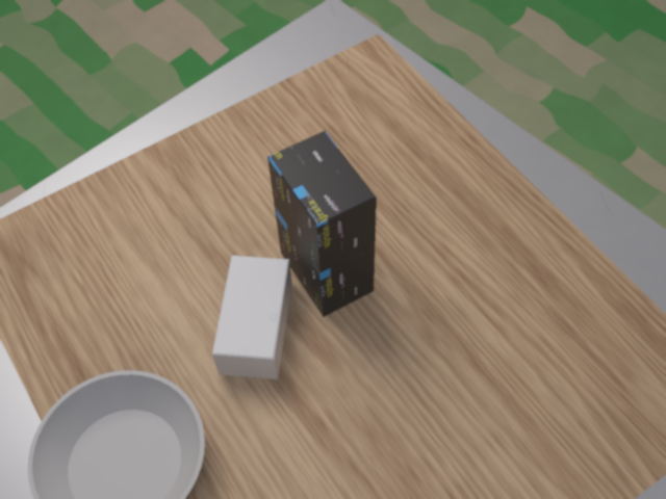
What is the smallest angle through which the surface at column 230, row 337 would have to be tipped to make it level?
0°
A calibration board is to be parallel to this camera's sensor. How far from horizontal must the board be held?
33°
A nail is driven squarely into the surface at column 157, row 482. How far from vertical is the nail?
0°
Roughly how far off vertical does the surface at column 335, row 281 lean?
0°
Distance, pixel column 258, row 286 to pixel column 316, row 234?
7.1 centimeters
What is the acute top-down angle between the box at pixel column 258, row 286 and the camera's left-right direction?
84°
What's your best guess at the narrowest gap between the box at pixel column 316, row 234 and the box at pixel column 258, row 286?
0.4 centimeters
